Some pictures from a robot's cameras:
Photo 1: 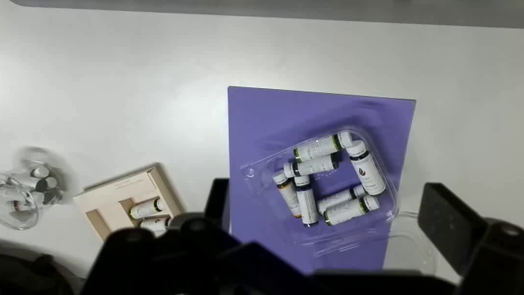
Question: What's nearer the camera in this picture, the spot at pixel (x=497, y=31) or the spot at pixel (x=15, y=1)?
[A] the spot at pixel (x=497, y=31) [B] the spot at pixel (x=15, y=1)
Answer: A

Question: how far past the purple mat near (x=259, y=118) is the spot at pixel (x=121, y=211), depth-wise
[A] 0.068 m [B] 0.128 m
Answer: B

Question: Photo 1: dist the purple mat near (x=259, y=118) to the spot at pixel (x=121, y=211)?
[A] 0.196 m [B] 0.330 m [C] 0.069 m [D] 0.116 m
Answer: B

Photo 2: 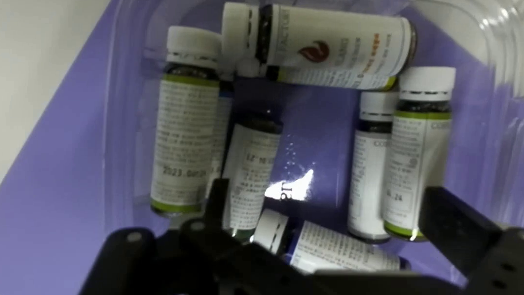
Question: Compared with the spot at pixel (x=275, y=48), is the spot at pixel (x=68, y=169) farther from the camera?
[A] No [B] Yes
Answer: B

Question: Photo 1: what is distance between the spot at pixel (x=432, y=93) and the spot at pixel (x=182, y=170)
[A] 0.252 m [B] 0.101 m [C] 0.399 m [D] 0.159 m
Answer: C

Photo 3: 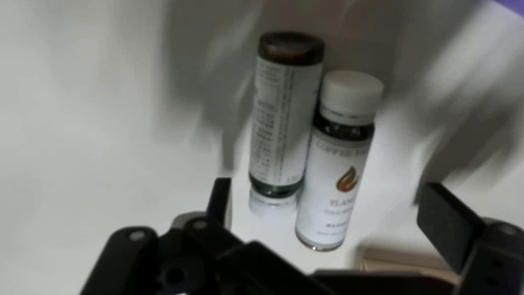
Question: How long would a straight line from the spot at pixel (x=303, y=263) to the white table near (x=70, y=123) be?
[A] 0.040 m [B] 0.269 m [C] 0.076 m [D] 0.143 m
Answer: D

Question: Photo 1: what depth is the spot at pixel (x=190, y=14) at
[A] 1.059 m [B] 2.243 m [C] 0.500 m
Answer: C

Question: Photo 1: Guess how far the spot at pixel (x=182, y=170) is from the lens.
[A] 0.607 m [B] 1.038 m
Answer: A

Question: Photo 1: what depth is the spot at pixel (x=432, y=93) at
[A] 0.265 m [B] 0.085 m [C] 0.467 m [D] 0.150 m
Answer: C

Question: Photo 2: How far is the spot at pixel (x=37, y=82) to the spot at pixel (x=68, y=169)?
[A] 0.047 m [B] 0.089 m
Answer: A

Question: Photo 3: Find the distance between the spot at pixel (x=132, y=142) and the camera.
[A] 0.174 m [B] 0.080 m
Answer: A

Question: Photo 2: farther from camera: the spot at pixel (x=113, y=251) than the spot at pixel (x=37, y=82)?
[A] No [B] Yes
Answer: A

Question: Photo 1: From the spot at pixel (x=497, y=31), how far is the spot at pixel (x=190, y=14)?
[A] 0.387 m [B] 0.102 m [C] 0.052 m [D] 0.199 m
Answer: A

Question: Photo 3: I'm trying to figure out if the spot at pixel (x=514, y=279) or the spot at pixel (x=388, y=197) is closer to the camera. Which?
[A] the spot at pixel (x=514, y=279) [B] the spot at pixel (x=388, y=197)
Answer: A

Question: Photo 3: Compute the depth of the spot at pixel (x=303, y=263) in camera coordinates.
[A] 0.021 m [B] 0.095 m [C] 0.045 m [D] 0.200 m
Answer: D

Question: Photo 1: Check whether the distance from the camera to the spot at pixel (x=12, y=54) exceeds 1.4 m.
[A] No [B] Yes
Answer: A

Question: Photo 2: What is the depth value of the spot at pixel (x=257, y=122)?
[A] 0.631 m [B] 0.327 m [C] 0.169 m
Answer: C

